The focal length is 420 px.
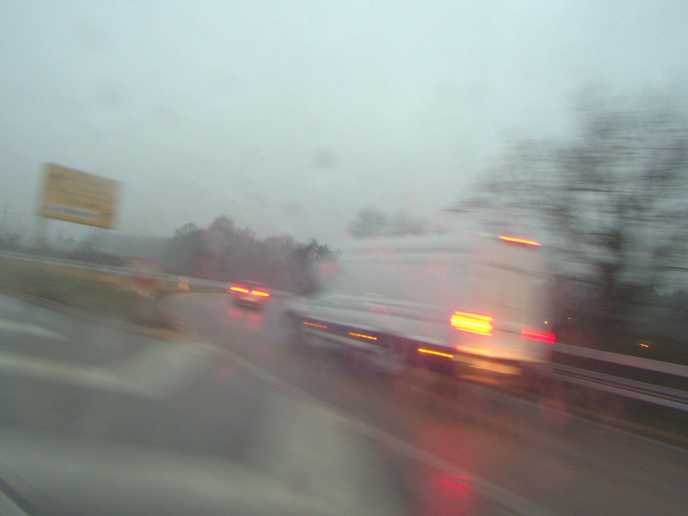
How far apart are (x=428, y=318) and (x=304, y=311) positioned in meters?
4.26

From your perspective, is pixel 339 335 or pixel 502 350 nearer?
pixel 502 350

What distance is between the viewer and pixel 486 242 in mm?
6719

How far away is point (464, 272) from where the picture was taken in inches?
271

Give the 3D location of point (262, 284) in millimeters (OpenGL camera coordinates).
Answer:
(-4368, -1343, -22436)

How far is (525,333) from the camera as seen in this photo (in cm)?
665

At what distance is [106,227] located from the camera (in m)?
15.4

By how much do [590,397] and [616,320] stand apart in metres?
2.76

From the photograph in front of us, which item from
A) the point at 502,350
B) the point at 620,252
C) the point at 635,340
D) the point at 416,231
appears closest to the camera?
the point at 502,350

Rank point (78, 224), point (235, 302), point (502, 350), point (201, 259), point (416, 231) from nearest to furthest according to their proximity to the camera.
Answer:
point (502, 350) < point (416, 231) < point (201, 259) < point (78, 224) < point (235, 302)

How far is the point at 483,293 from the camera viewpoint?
654cm

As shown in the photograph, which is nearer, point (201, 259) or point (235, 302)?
point (201, 259)

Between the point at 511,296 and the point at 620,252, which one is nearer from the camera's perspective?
the point at 511,296

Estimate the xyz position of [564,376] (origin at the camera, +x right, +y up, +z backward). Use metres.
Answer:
(4.51, -2.34, -8.70)

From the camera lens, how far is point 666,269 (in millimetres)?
13038

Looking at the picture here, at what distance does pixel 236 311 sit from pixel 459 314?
1706cm

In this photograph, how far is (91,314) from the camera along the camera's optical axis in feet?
28.9

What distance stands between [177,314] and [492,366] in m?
6.91

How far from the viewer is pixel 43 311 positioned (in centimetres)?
890

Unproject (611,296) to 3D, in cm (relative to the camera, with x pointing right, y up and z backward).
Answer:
(992, -139, -1592)

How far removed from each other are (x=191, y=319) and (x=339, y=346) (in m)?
3.58

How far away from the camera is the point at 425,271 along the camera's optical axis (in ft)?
24.8

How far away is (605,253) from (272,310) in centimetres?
1561
